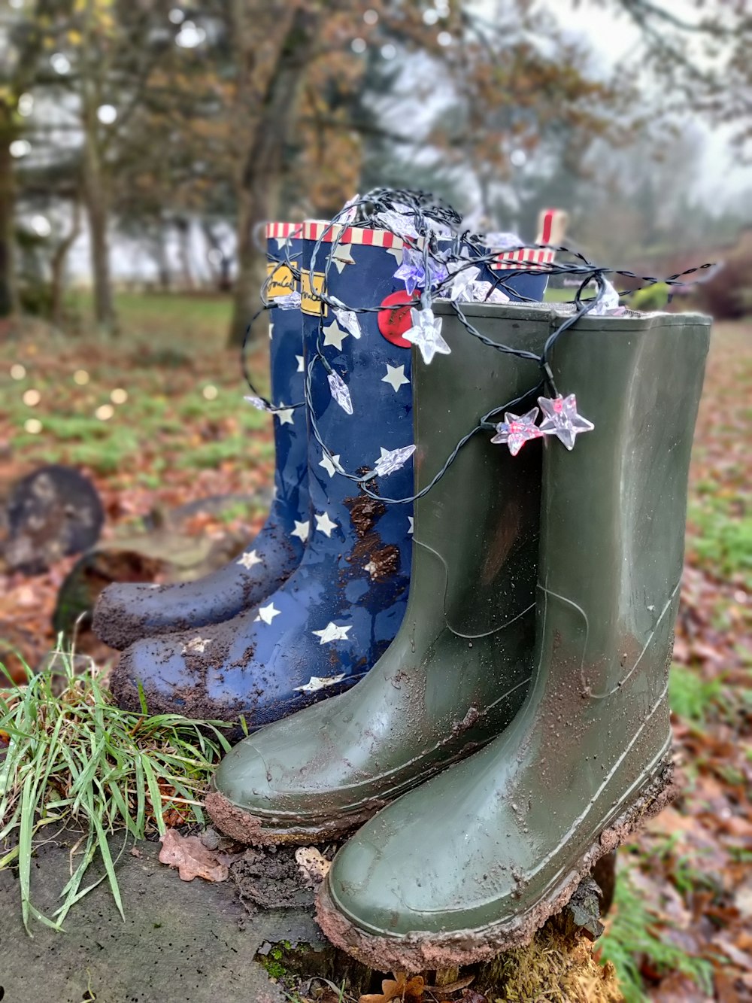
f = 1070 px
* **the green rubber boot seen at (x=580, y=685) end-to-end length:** 35 centimetres
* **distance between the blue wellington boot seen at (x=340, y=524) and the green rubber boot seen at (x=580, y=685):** 19 centimetres
